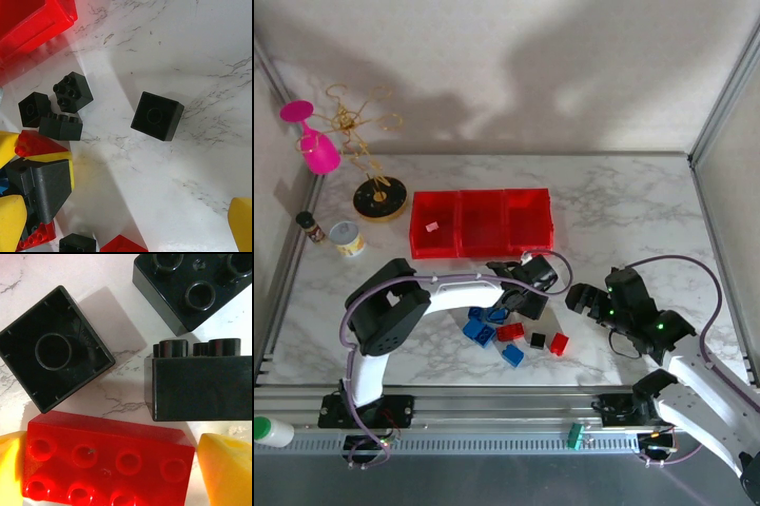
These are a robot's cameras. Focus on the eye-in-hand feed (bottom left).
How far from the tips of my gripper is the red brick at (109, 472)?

Distance is 2.0 cm.

